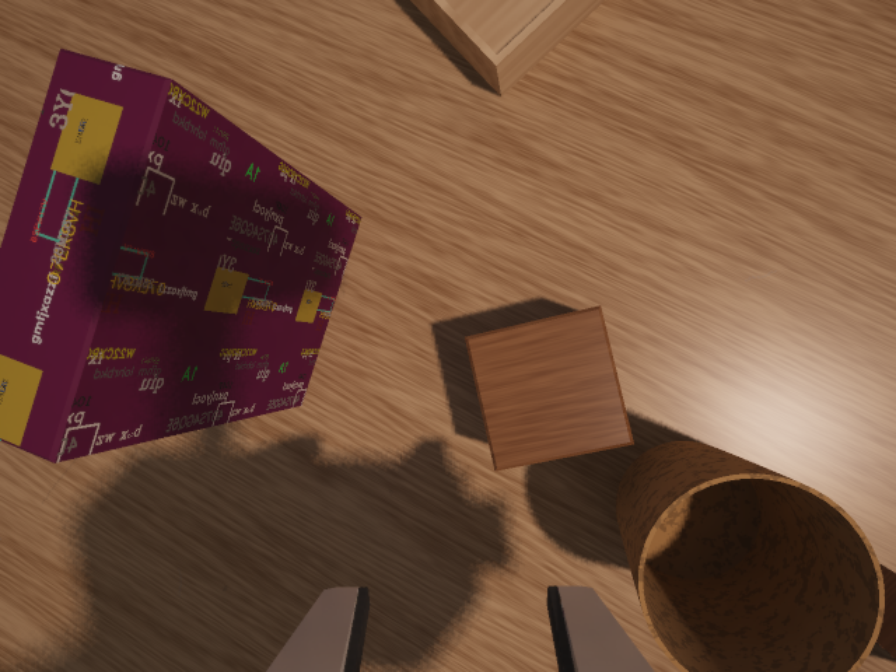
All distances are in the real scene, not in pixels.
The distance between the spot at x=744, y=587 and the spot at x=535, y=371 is 97 mm.
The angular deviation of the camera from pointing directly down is 10 degrees.
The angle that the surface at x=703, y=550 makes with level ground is 0 degrees.
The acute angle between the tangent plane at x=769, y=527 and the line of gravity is 3 degrees.
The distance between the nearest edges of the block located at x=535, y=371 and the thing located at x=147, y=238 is 57 mm.
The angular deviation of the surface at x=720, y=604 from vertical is 3 degrees.
